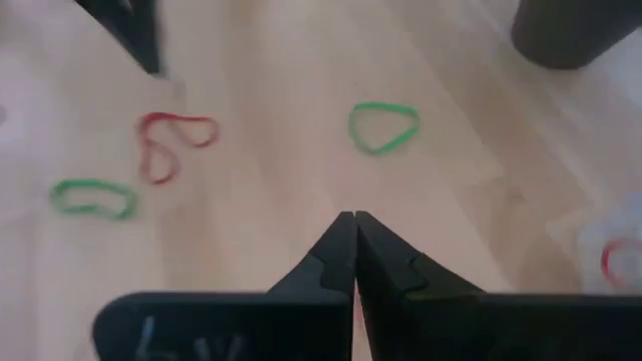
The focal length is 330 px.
The point at <486, 262> is how far from the camera?
Around 236 mm
how far away is the point at <169, 178> from the camera in this shot
Around 282 mm
If you stretched a string from the point at <75, 44> straight to the point at <125, 71>, how long would it be?
Around 84 mm
Distance from camera to the point at <573, 170>: does it exceed 200 mm? Yes or no?
Yes
